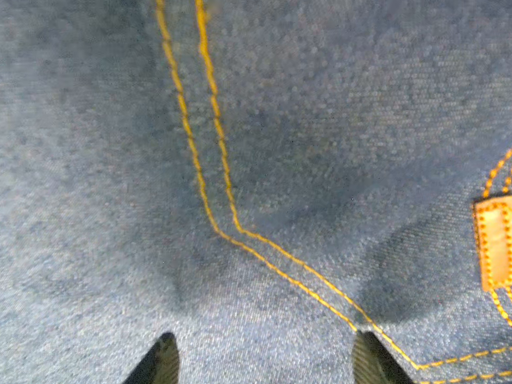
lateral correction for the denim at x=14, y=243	left
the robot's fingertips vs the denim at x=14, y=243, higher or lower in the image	lower
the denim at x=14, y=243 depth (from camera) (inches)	4
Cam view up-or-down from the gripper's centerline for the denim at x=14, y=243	up
